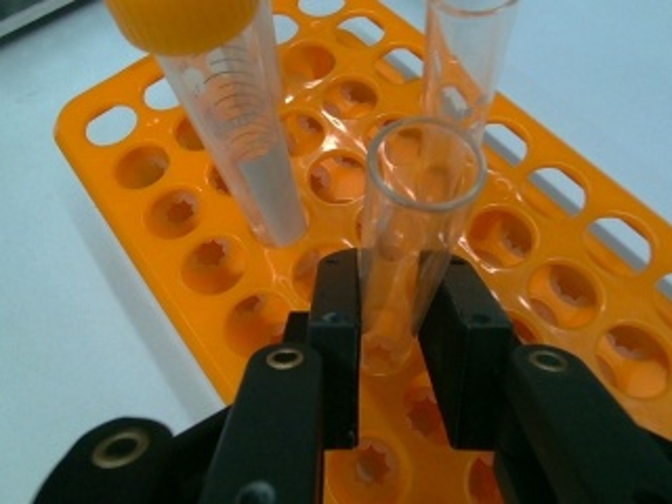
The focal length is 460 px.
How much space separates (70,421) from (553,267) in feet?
0.544

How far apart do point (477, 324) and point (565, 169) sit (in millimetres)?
88

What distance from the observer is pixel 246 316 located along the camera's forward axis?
12.3 cm

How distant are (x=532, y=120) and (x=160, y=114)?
0.397 feet

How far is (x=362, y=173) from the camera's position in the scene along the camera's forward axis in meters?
0.141

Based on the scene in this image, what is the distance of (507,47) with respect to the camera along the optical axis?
22.4 centimetres

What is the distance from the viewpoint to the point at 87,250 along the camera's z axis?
18.9cm

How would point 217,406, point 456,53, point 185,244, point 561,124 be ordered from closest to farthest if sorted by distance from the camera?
1. point 456,53
2. point 185,244
3. point 217,406
4. point 561,124

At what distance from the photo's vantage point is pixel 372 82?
0.153 metres

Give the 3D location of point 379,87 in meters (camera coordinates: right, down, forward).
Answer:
(0.014, -0.055, 0.152)

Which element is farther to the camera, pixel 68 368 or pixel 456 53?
pixel 68 368

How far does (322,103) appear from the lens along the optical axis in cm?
15.1

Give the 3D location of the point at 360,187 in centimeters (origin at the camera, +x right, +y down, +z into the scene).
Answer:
(0.8, -2.0, 14.0)

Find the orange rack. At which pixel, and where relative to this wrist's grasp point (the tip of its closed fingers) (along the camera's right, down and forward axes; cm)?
[160,211], offset (-6.4, -1.9, 2.7)

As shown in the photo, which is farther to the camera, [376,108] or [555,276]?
[376,108]

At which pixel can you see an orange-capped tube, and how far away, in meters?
(223,116), 0.078 meters

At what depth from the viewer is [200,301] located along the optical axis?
0.124 m

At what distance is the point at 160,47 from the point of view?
61mm

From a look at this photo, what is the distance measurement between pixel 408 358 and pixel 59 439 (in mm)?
134
